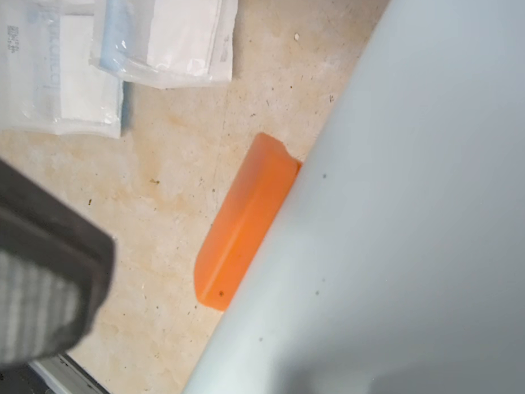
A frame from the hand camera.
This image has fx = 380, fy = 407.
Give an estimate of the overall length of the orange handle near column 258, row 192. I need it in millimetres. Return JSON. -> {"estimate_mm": 47}
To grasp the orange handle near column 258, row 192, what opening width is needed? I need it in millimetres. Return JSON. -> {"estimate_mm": 15}
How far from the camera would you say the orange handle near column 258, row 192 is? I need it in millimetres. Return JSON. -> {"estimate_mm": 102}
